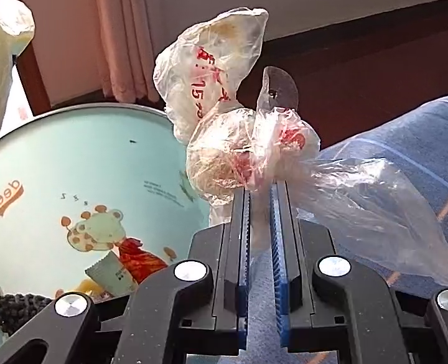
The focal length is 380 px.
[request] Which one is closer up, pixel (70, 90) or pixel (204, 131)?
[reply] Pixel (204, 131) is closer.
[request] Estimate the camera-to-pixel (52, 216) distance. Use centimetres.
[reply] About 35.7 centimetres.
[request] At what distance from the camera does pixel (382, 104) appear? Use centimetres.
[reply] Close to 128.8 centimetres.
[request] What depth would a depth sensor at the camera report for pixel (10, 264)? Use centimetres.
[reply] Approximately 30.5 centimetres.
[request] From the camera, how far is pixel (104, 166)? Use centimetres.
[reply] The depth is 34.6 centimetres.
